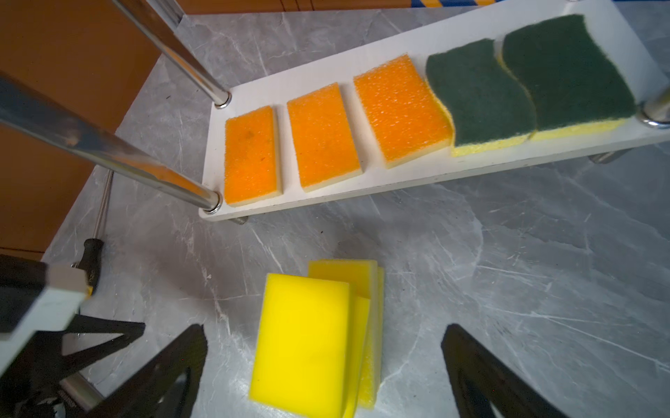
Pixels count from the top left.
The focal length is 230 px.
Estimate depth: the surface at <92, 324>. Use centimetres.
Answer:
about 22.1 cm
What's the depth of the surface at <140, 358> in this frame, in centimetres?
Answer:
about 34.5 cm
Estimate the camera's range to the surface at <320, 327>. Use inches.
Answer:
about 6.9 in
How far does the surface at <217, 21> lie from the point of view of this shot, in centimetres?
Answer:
about 56.0 cm
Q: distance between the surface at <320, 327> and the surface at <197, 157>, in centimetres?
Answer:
about 39.3 cm
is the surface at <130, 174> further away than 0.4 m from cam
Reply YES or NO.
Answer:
NO
